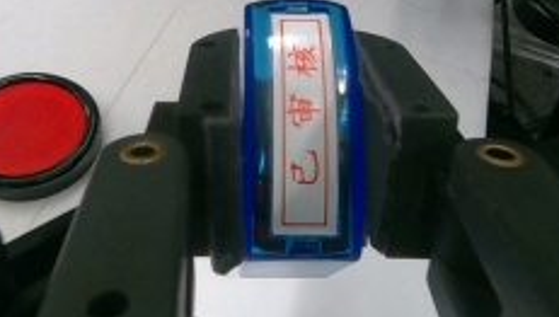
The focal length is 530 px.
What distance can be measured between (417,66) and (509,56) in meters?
1.15

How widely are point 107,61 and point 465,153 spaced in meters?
0.25

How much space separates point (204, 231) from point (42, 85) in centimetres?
20.4

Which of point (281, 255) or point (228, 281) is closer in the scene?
point (281, 255)

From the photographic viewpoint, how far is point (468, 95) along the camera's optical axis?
1.057ft

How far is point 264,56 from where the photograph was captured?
0.10 m

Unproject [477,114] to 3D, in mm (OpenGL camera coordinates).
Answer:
(117, 26, -315)

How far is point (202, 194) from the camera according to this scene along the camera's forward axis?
91 mm

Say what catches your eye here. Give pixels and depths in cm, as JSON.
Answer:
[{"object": "blue translucent plastic stamp", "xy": [301, 136], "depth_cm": 9.7}]

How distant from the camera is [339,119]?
9.8cm

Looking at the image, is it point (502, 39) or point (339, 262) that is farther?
point (502, 39)

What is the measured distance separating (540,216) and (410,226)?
1.10 inches

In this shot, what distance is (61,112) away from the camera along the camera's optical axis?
9.97 inches

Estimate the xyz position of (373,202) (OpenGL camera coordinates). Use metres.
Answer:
(0.017, -0.008, -0.096)

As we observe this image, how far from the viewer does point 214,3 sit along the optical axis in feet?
1.09

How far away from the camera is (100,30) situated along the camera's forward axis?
0.30 meters

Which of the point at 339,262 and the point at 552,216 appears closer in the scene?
the point at 552,216

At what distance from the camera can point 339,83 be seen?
0.10 meters
